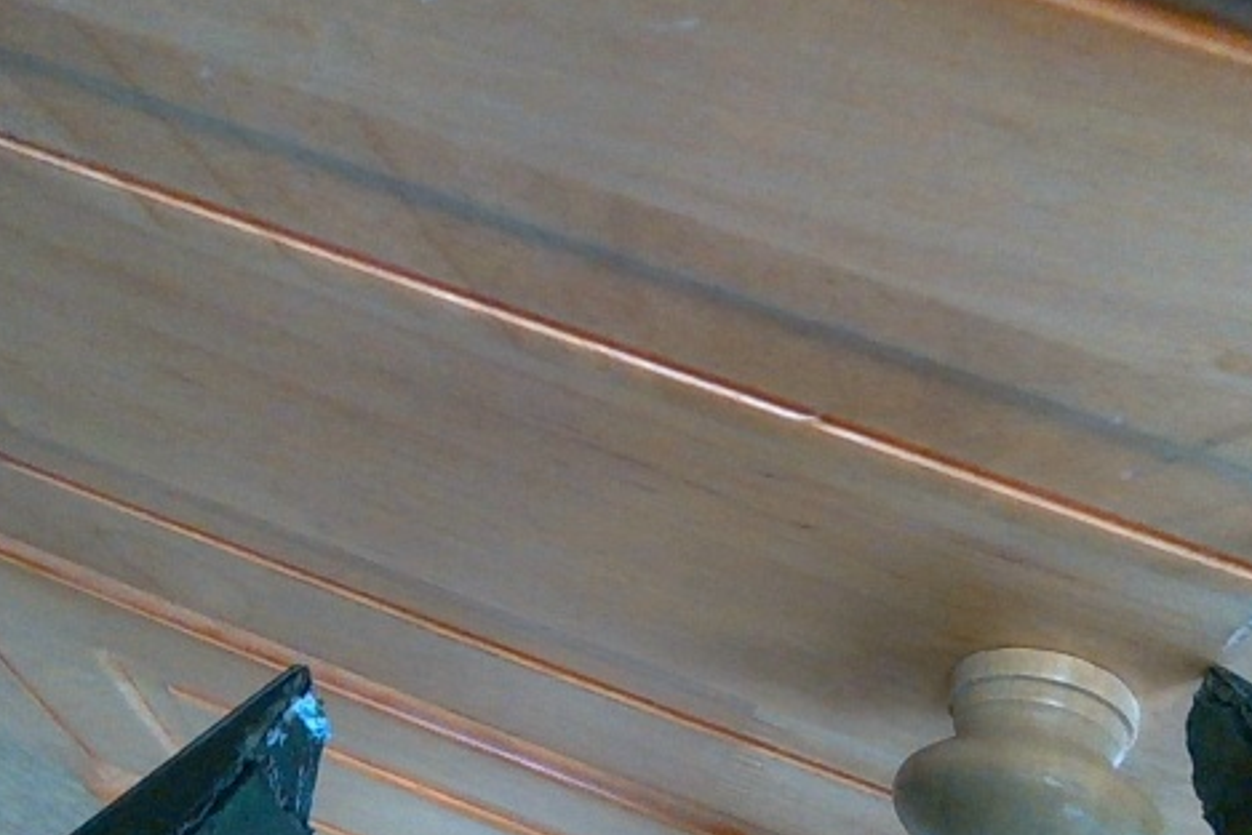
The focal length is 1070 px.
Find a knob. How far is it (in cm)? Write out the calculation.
Location: (1015, 804)
Opposite edges: (898, 776), (1119, 776)
Size in pixels = 1119 - 898 = 221 px
True size ≈ 1.9 cm
Depth = focal length * true size / size in pixels = 1070 * 1.9 / 221 = 9.2 cm
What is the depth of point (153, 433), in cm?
12.7
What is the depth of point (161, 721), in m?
0.238
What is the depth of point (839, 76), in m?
0.063
